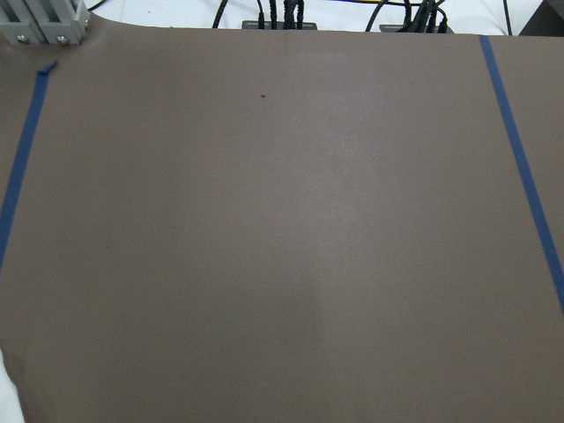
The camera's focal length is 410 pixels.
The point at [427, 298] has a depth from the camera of 28.4 cm.
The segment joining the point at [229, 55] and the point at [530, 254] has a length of 29.7 cm.
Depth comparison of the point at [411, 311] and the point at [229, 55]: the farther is the point at [229, 55].
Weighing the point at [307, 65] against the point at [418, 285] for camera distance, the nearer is the point at [418, 285].
